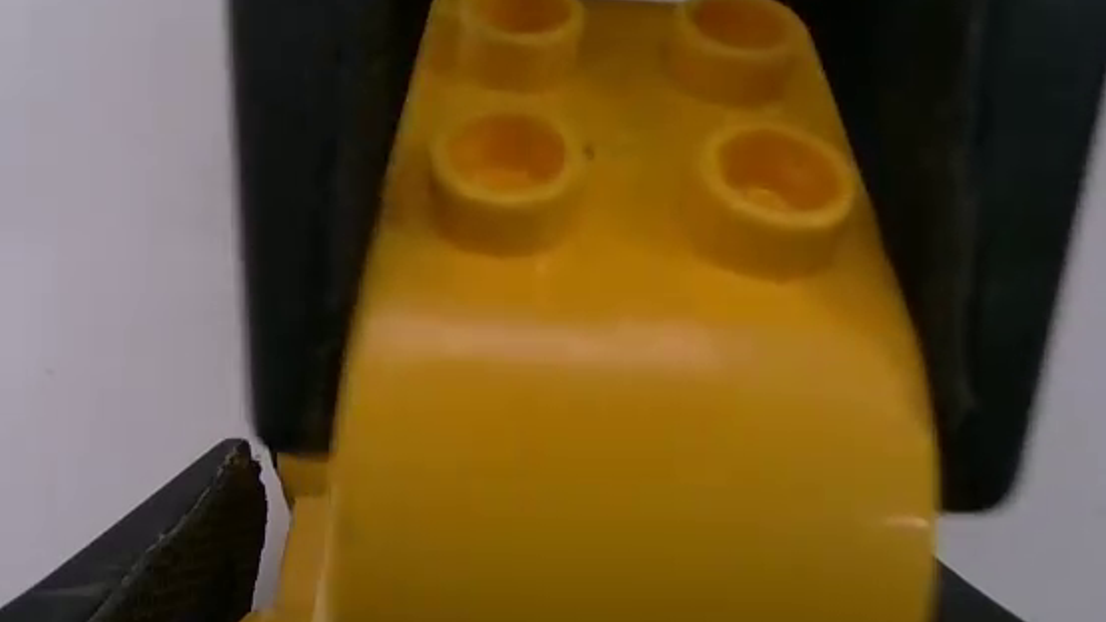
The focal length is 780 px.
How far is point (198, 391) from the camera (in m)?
0.123
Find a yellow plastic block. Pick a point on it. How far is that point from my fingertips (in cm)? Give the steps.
Where the fingertips would meet: pixel (493, 487), depth: about 9.5 cm
Yellow plastic block: pixel (634, 435), depth: about 4.1 cm
Ahead = object depth - fingertip depth = 4.1 - 9.5 = -5.4 cm
Right of the fingertips: about 0.7 cm
Down from the fingertips: about -2.2 cm
Total distance = sqrt(ahead^2 + right^2 + down^2) = sqrt((-5.4)^2 + 0.7^2 + (-2.2)^2) = 5.9 cm
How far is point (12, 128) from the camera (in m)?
0.167
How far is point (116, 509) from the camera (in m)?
0.110
